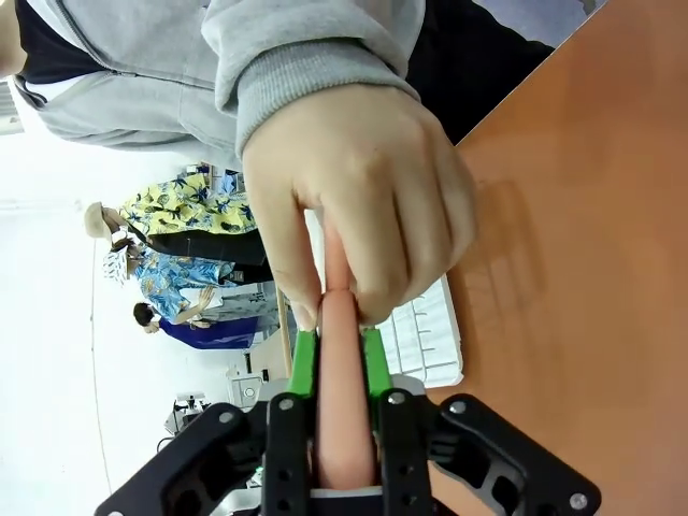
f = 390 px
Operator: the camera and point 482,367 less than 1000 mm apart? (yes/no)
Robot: yes
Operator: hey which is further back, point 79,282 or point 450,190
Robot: point 79,282
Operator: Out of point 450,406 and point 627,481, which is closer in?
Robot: point 450,406
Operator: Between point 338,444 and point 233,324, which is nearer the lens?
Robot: point 338,444
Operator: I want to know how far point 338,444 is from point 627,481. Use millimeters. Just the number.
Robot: 359
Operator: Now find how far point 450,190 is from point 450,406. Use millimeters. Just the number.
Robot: 112
